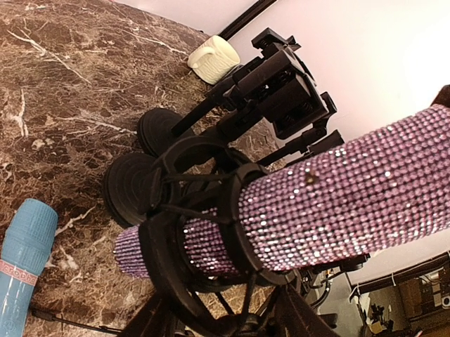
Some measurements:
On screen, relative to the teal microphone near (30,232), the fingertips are lower.
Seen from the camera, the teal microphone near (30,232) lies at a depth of 15 centimeters.
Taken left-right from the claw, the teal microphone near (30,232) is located 15 centimeters to the left.
